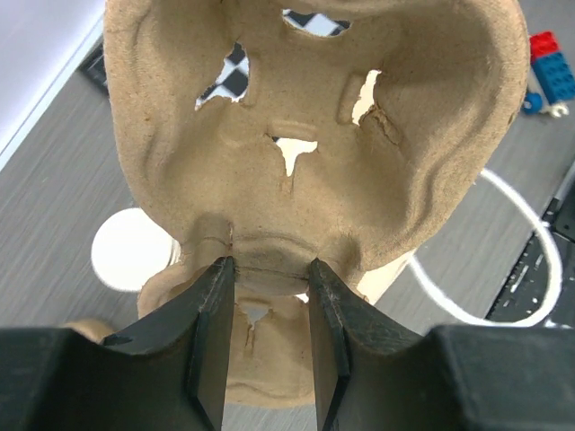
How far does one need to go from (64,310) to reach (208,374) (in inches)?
21.87

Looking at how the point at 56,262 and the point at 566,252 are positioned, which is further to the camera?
the point at 56,262

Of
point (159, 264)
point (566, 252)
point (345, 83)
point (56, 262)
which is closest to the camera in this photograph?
point (345, 83)

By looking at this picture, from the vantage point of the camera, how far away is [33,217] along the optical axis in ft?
1.849

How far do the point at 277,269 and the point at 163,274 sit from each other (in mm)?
44

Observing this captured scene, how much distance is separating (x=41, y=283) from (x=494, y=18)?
0.625 meters

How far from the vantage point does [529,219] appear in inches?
20.59

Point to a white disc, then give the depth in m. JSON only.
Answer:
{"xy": [124, 256], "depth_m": 0.411}

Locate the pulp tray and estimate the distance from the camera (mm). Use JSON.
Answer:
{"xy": [192, 198], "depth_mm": 135}

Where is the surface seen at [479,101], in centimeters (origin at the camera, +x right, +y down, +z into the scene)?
(4.9, -2.9, 10.0)

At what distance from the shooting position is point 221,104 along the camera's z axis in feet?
0.453

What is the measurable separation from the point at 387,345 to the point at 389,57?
10.5cm

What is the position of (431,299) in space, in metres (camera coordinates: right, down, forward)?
(0.188, 0.110, 0.512)

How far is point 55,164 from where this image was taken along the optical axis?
0.576m

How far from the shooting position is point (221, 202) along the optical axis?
0.141m

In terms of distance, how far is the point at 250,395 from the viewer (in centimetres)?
20.8

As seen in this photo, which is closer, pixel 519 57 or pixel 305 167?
pixel 519 57

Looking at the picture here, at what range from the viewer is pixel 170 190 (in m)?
0.127

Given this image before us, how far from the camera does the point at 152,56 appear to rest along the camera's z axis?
95 millimetres
